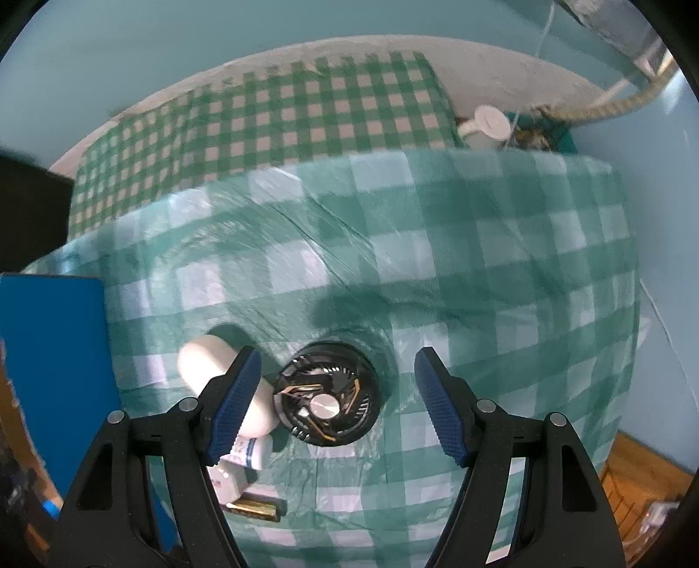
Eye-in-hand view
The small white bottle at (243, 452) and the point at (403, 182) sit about 0.194 m from each other.
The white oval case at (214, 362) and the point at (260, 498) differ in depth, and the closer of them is the white oval case at (214, 362).
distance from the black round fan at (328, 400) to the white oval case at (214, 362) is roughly 0.067 m
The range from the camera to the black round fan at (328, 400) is 0.129 m.
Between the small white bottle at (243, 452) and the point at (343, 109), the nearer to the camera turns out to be the small white bottle at (243, 452).
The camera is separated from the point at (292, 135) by 0.508 m.
